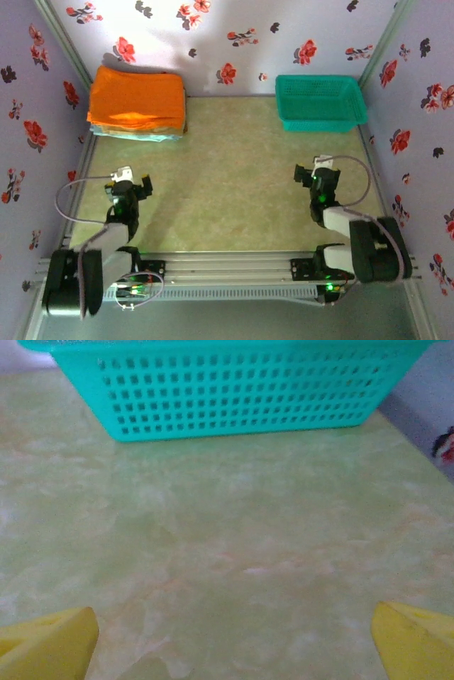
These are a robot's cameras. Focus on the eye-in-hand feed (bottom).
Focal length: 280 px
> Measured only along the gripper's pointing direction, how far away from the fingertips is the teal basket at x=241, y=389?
195 mm.
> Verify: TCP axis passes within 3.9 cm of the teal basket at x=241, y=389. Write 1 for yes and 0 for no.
0
